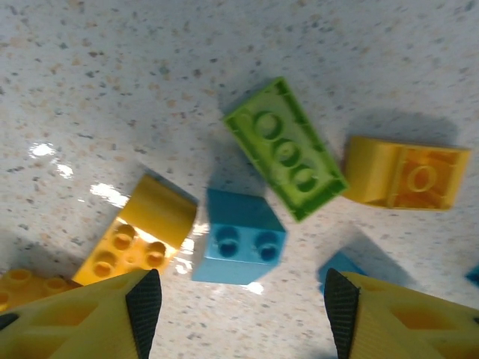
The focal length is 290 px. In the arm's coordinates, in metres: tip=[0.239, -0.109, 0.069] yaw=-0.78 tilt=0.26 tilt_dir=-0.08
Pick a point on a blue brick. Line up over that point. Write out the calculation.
Blue brick: pixel (239, 238)
Where the gripper would land: (233, 252)
Error right in the picture ≈ 0.003 m
Error up in the picture ≈ 0.004 m
Picture right, in the arm's axes = (cos(yaw), sin(yaw)) = (cos(-0.78), sin(-0.78)) = (0.711, -0.703)
Picture up, in the arm's axes = (-sin(yaw), cos(yaw)) = (0.703, 0.711)
Move = error right × picture right + error up × picture up = 0.003 × (0.711, -0.703) + 0.004 × (0.703, 0.711) = (0.005, 0.001) m
New position = tip + move = (0.239, -0.109) + (0.005, 0.001) = (0.244, -0.108) m
Distance to move = √(0.005² + 0.001²) = 0.005 m
Lined up before moving (within 0.02 m)? 0.005 < 0.02, so yes
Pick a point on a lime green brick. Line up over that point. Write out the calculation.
Lime green brick: pixel (285, 147)
Where the gripper would land: (233, 252)
Error right in the picture ≈ 0.030 m
Error up in the picture ≈ 0.034 m
Picture right, in the arm's axes = (cos(yaw), sin(yaw)) = (cos(-0.78), sin(-0.78)) = (0.711, -0.703)
Picture up, in the arm's axes = (-sin(yaw), cos(yaw)) = (0.703, 0.711)
Move = error right × picture right + error up × picture up = 0.030 × (0.711, -0.703) + 0.034 × (0.703, 0.711) = (0.045, 0.003) m
New position = tip + move = (0.239, -0.109) + (0.045, 0.003) = (0.284, -0.106) m
Distance to move = √(0.045² + 0.003²) = 0.045 m
Lined up before moving (within 0.02 m)? 0.045 ≥ 0.02, so no
